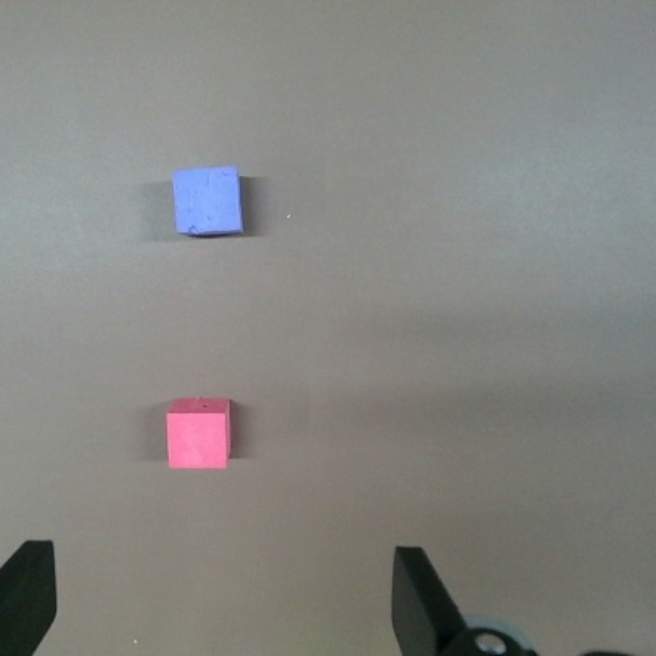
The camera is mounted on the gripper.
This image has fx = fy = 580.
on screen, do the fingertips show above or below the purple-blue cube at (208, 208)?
Below.

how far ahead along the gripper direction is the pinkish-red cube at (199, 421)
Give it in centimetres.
41.7 cm.

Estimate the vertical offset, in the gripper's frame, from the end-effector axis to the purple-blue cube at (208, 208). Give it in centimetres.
Up by 17.4 cm.

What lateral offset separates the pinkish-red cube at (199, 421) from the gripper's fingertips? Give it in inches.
Left by 2.1 in.

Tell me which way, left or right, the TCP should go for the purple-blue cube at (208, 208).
Left.

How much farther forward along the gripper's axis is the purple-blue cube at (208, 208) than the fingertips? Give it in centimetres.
39.8 cm.

